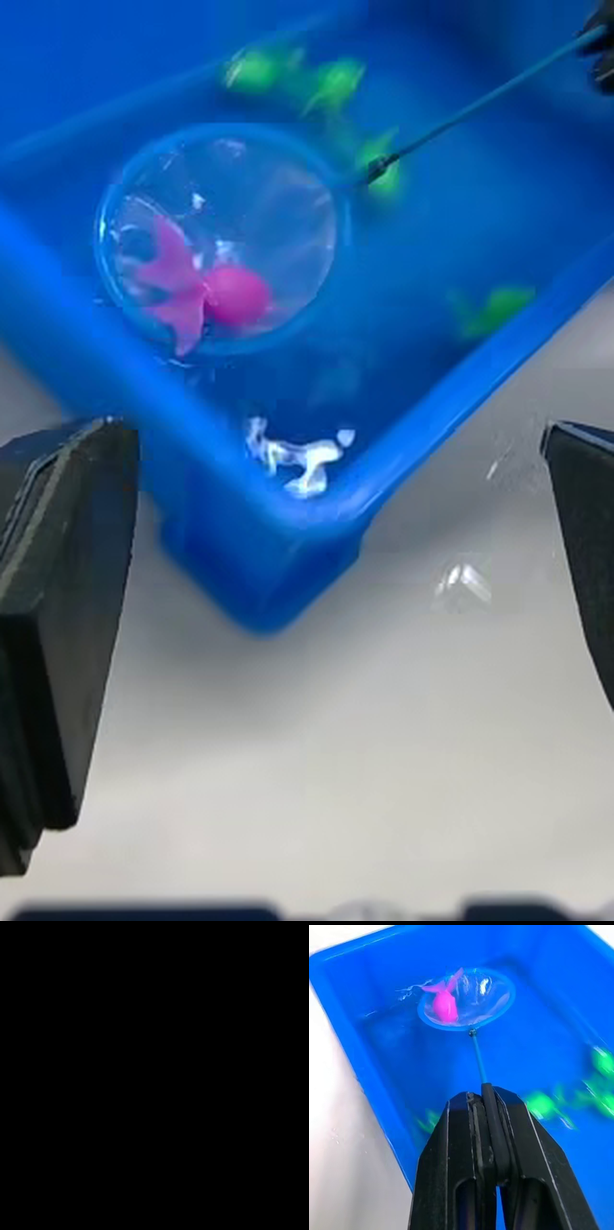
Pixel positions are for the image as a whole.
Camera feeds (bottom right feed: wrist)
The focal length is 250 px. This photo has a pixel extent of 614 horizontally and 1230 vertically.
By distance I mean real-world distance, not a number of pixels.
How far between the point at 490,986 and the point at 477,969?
24 millimetres

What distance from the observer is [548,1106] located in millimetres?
179

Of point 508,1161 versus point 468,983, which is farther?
point 468,983

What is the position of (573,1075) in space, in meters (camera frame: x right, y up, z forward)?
(0.086, 0.002, 0.189)

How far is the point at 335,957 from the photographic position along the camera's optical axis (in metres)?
0.17

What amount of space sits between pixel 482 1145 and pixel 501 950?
0.713ft

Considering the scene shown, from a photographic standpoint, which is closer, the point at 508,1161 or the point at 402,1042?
the point at 508,1161

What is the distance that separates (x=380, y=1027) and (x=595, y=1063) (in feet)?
0.58

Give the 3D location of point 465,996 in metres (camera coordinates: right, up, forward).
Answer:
(0.003, 0.061, 0.188)

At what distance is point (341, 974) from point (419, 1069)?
0.09 metres

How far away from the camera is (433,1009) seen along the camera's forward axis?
0.18 metres

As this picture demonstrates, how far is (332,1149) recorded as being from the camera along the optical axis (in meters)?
0.18

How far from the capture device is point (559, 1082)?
0.614 feet

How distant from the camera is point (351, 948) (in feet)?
0.55

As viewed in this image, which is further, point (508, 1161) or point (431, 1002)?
point (431, 1002)

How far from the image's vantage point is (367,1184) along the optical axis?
171mm

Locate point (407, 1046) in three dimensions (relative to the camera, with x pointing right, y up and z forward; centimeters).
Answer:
(-4.4, 2.6, 20.4)

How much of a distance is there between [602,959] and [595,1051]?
68 mm

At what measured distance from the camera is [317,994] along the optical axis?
0.15m

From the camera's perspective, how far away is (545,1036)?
20.7cm
